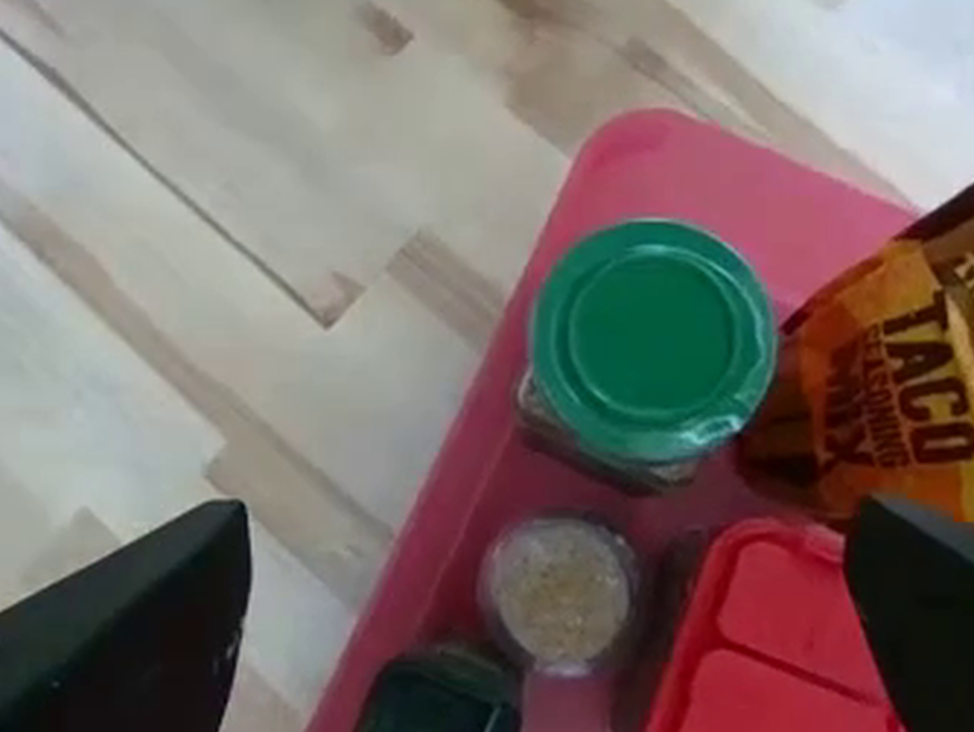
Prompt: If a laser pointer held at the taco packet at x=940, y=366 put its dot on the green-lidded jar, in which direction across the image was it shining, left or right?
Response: left

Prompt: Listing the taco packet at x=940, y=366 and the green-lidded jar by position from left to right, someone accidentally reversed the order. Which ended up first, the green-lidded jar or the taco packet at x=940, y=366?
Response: the taco packet

